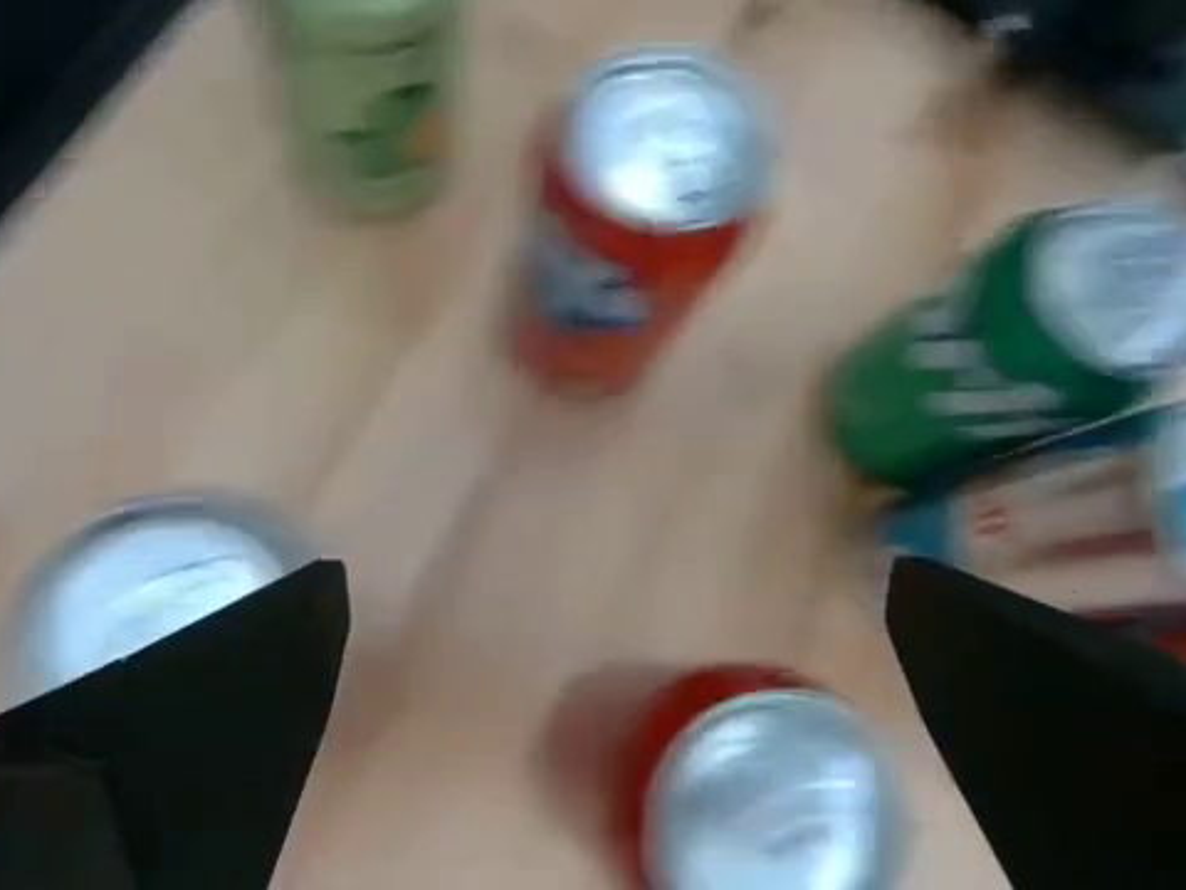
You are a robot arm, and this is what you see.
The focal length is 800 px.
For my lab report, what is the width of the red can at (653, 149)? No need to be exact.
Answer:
approximately 54 mm
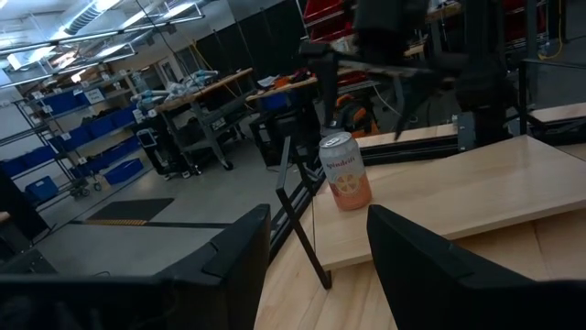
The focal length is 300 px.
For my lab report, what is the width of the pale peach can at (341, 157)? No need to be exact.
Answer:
approximately 64 mm
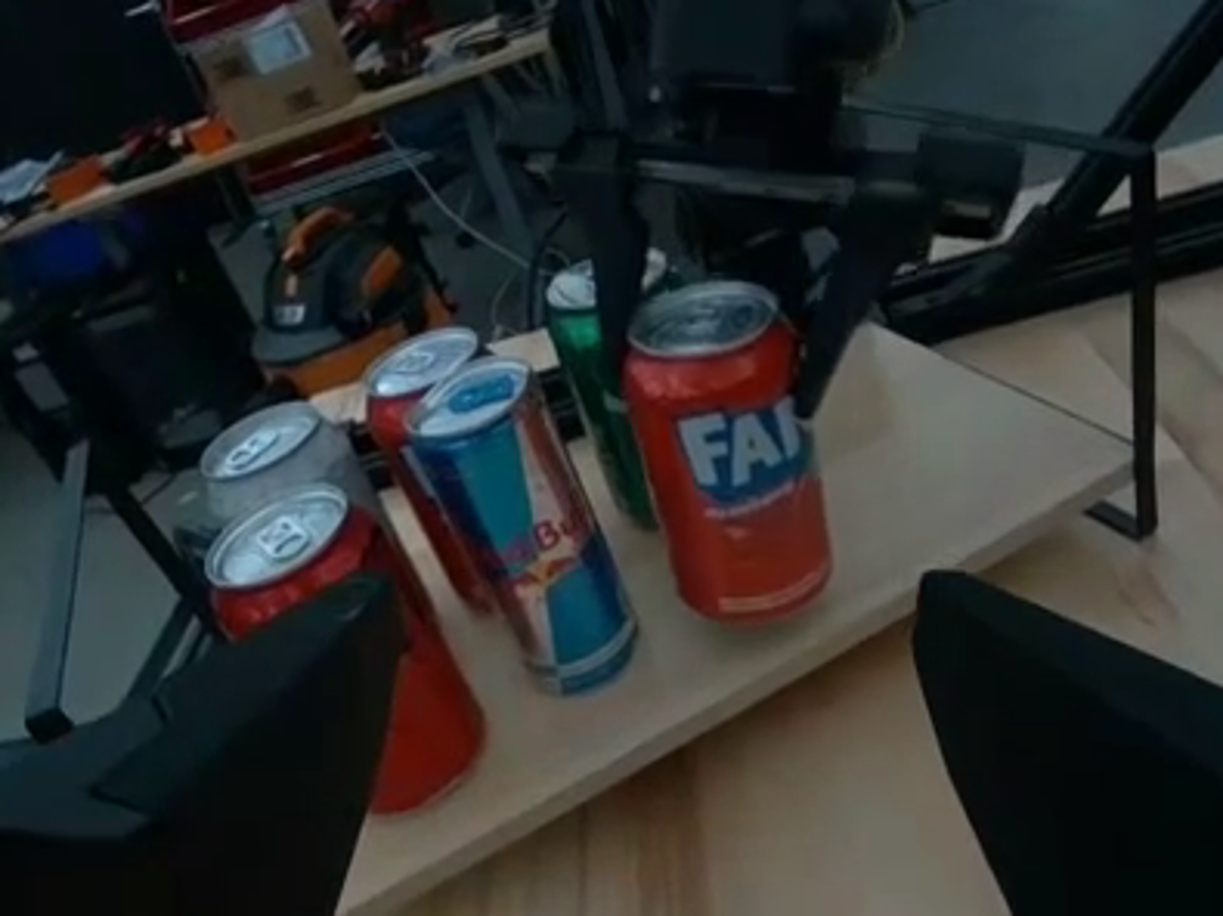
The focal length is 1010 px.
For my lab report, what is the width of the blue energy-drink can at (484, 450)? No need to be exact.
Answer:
approximately 48 mm
